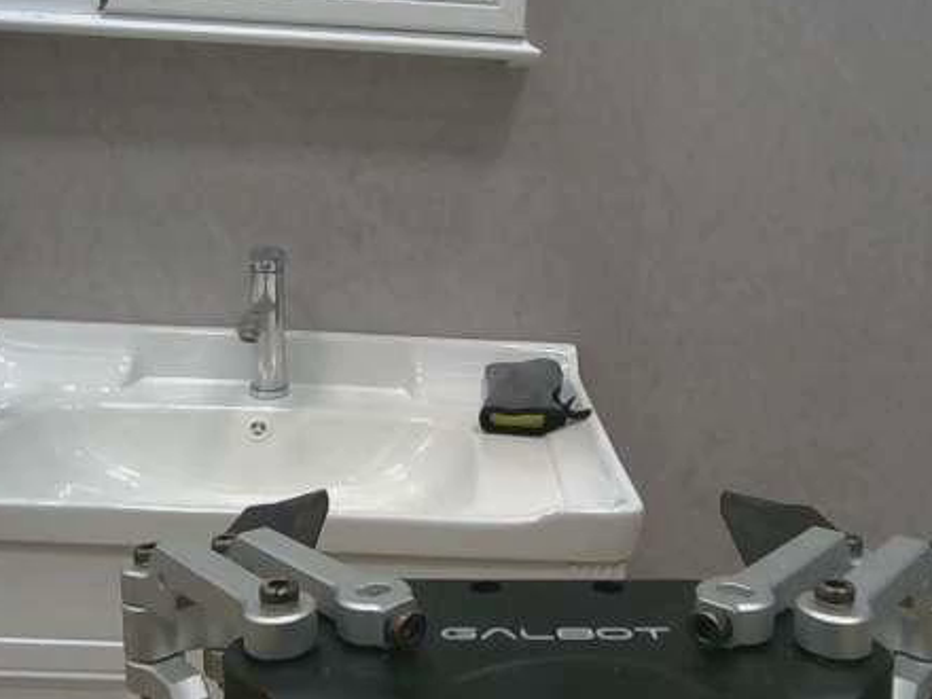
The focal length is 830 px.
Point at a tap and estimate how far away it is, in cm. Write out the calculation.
Location: (263, 327)
Endpoints: (260, 248), (264, 399)
Apparent size = sqrt((264 - 260)**2 + (399 - 248)**2) = 151 px
True size ~ 19.8 cm
Depth = focal length * true size / apparent size = 830 * 19.8 / 151 = 108.8 cm
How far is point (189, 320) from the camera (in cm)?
111.1
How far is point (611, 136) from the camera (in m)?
1.080
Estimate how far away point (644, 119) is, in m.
1.077
